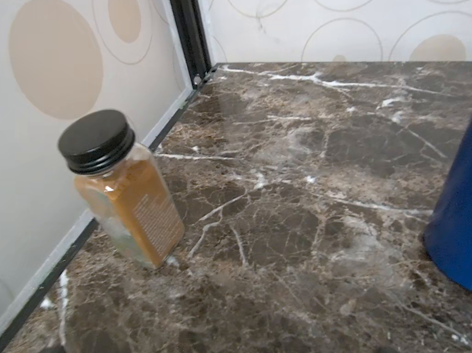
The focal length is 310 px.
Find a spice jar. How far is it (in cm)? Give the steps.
Position in the image: (127, 197)
Opposite edges: (79, 120), (169, 253)
Span in pixels = sqrt((169 - 79)^2 + (253 - 120)^2) = 161 px
Physical span ≈ 10.7 cm
Depth = focal length * physical span / span in pixels = 310 * 10.7 / 161 = 20.6 cm
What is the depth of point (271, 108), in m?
0.351
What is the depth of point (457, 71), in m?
0.326
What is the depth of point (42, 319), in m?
0.228
